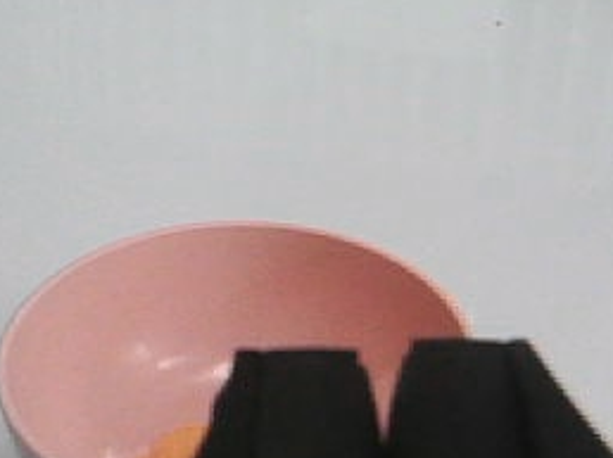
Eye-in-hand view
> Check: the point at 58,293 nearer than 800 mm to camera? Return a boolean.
true
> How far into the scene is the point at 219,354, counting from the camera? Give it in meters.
Depth: 0.405 m.
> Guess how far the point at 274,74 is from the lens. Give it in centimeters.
Its depth is about 65.4 cm.
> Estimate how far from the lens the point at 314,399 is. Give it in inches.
About 4.2 in from the camera.
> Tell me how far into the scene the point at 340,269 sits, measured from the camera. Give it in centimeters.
40.1 cm.
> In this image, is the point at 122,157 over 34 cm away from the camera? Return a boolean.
true
